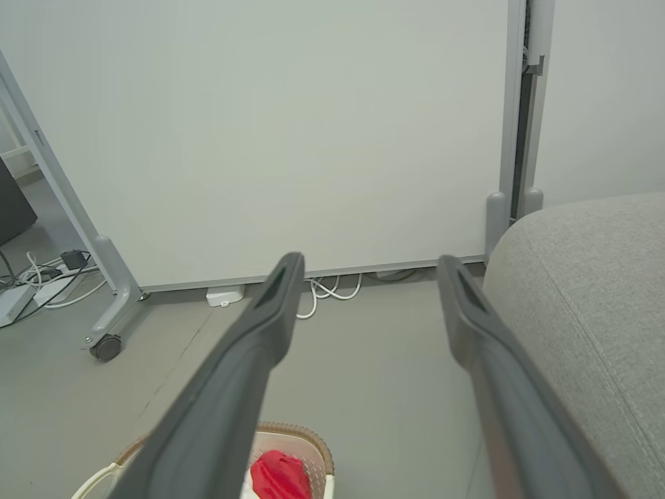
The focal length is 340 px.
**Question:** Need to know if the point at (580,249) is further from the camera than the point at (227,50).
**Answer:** no

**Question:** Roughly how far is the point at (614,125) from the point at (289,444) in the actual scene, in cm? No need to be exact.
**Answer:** about 80 cm

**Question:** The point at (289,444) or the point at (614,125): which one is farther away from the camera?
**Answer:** the point at (614,125)

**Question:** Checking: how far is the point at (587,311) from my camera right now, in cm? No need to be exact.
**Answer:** about 26 cm

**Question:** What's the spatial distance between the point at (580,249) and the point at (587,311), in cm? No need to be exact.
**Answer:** about 9 cm

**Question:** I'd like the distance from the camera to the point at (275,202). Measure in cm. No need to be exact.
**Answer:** about 79 cm

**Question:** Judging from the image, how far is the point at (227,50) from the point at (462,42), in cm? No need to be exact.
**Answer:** about 42 cm

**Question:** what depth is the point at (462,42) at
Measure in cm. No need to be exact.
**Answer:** about 57 cm

